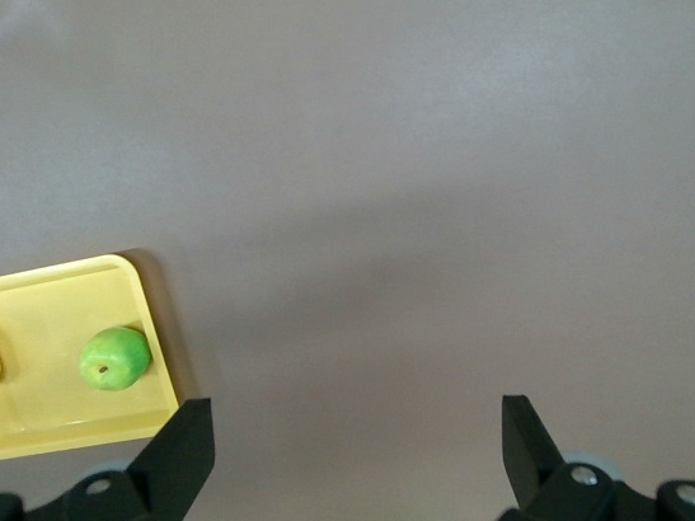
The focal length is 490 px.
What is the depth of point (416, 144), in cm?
60.5
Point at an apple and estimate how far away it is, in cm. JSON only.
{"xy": [114, 358], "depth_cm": 61.4}
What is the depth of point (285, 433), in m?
0.694
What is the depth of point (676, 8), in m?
0.549
